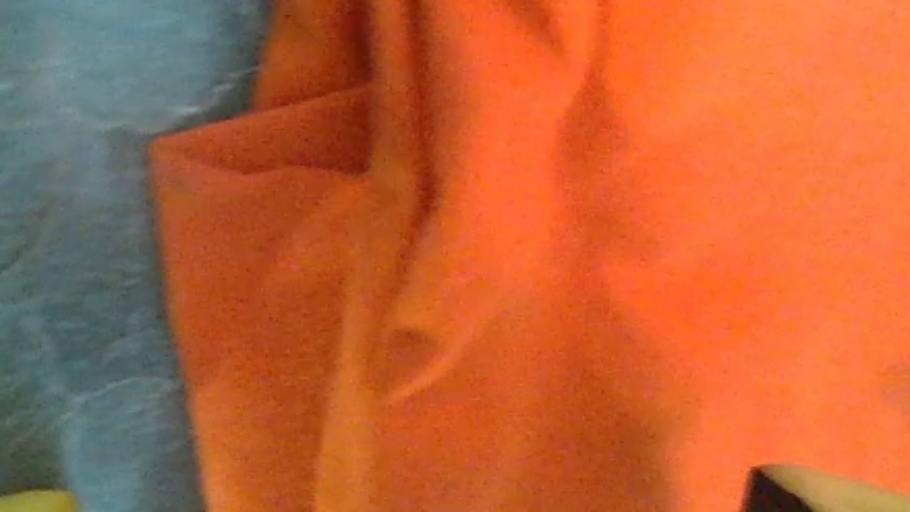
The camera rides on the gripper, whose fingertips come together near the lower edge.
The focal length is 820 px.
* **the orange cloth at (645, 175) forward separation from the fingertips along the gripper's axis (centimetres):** 4.3
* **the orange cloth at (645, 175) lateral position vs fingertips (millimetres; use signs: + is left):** -35
